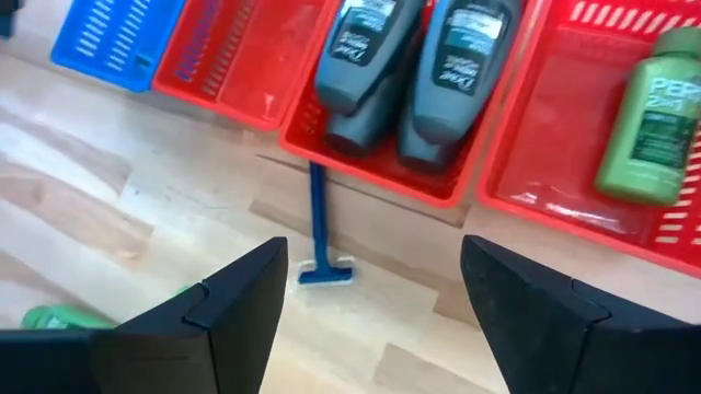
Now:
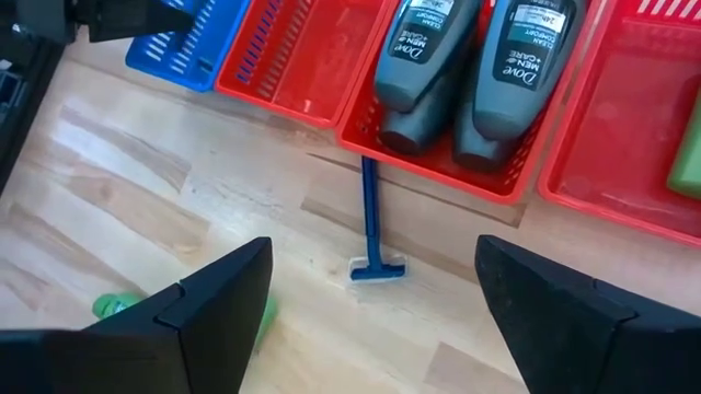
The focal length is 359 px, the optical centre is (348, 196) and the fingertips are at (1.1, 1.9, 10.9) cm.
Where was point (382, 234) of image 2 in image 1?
[329, 237]
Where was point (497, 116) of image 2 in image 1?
[436, 121]
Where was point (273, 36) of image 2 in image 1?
[216, 30]
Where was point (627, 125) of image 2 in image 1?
[562, 128]
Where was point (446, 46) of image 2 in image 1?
[387, 48]
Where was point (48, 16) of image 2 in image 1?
out of view
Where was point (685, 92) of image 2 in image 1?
[611, 98]
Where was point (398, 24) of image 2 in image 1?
[339, 25]
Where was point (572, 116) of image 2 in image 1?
[508, 121]
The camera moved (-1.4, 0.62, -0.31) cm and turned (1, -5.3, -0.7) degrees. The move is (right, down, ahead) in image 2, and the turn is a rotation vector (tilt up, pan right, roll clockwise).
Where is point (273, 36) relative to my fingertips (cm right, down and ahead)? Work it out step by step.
Same point in image 1: (216, 30)
Lens distortion: small
Without the rotation = (216, 30) rotated by (-1, 5.3, 0.7) degrees = (255, 41)
Parallax in x = 255 − 273 = -18 px
Pixels from centre = 255 − 348 = -93 px
Depth = (focal length × move right − pixels from centre × move ahead) ÷ parallax = (359 × (-1.4) − (-93) × (-0.31)) ÷ (-18) = (-502.6 − 28.83) ÷ (-18) = -531.43 ÷ (-18) = 29.5 cm
Right of the camera ≈ -6.3 cm
Down from the camera ≈ -13.3 cm
From the fingertips = (right, down, depth) − fingertips = (-6.3, -13.3, 29.5) − (1.1, 1.9, 10.9) = (-7.4, -15.2, 18.6) cm
Between the fingers? no
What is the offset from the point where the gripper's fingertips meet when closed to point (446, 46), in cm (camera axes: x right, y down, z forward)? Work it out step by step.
Same point in image 1: (387, 48)
Lens distortion: small
Without the rotation = (387, 48) rotated by (-1, 5.3, 0.7) degrees = (422, 54)
Parallax in x = 422 − 446 = -24 px
Pixels from centre = 422 − 348 = 74 px
Depth = (focal length × move right − pixels from centre × move ahead) ÷ parallax = (359 × (-1.4) − 74 × (-0.31)) ÷ (-24) = (-502.6 − (-22.94)) ÷ (-24) = -479.66 ÷ (-24) = 20.0 cm
Right of the camera = (x − centre x) × depth ÷ focal length = (446 − 348) × 20.0 ÷ 359 = 5.5 cm
Down from the camera = (y − centre y) × depth ÷ focal length = (46 − 196) × 20.0 ÷ 359 = -8.4 cm
From the fingertips = (right, down, depth) − fingertips = (5.5, -8.4, 20.0) − (1.1, 1.9, 10.9) = (4.4, -10.3, 9.1) cm
Between the fingers? no
